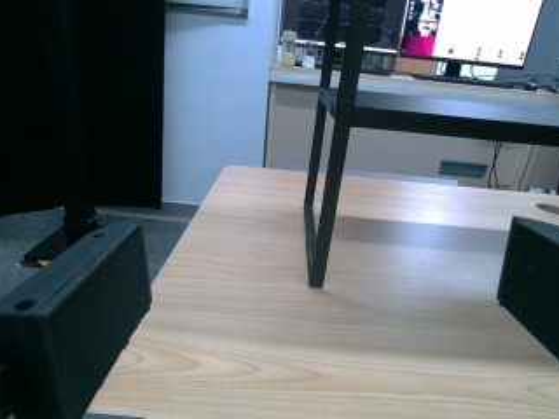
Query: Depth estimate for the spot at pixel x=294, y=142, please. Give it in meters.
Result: 1.71 metres.
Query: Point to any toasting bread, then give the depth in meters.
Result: I can't find the toasting bread in this picture.
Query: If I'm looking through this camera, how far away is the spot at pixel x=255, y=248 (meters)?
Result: 0.40 metres.
